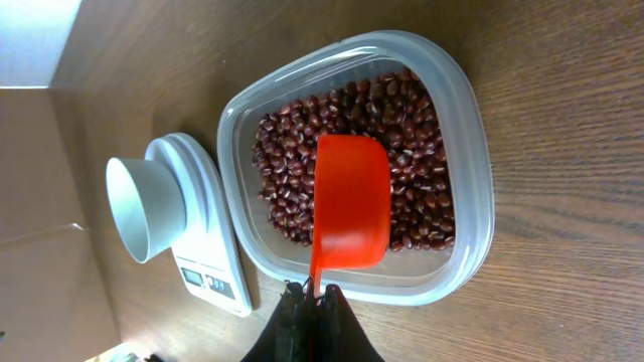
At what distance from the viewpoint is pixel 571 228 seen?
0.155 m

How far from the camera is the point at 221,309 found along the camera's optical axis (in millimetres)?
447

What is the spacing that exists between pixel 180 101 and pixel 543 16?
1.233ft

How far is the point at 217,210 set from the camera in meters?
0.353

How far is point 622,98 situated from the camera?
0.439 feet

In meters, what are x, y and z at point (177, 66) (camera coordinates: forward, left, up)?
(0.389, 0.169, 0.136)

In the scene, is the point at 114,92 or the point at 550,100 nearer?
the point at 550,100

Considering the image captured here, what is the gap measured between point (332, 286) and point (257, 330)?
0.348 m

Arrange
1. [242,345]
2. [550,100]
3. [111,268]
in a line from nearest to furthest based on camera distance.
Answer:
[550,100], [242,345], [111,268]

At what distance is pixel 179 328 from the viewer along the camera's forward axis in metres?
0.593

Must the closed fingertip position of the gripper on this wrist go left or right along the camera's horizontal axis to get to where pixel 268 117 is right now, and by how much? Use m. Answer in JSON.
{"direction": "left", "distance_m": 0.032}

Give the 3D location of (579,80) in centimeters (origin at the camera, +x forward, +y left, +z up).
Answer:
(14.2, -11.4, 4.4)

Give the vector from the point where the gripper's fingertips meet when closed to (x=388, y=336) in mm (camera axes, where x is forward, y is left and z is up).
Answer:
(154, -54, -84)

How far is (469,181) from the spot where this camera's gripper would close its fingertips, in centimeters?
6.3

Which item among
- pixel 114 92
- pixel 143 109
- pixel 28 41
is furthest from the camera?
pixel 28 41

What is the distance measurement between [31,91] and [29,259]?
19.19 inches

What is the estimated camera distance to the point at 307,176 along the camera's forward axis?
0.640 feet

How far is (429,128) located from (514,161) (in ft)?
0.177

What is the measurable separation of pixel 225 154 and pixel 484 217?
0.158 m

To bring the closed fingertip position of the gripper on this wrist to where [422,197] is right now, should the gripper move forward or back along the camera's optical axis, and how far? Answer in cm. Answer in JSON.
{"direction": "forward", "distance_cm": 6.5}

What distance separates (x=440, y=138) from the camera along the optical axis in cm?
14.8

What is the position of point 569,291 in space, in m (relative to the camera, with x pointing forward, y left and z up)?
(0.161, -0.124, -0.055)

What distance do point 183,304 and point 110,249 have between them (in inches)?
17.33

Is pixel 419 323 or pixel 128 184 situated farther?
pixel 128 184

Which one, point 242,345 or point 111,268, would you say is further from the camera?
point 111,268

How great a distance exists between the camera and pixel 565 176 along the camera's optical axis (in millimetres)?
152

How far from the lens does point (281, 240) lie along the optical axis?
0.222 metres
